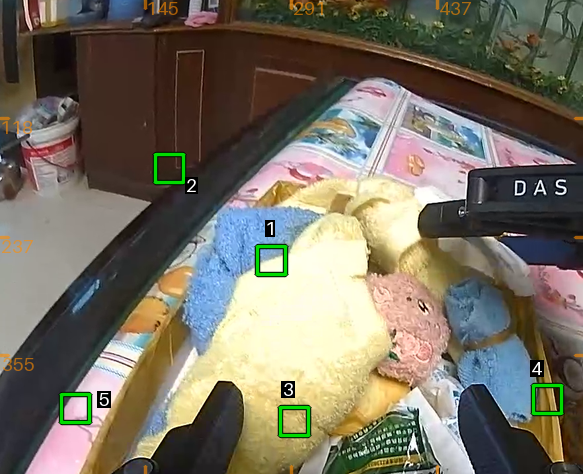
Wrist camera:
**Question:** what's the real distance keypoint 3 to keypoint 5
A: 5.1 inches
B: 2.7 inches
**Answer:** A

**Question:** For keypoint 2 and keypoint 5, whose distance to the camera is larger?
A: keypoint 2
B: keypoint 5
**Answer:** A

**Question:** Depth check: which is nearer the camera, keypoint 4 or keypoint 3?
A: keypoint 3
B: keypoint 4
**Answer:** A

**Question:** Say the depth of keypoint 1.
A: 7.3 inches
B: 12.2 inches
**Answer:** A

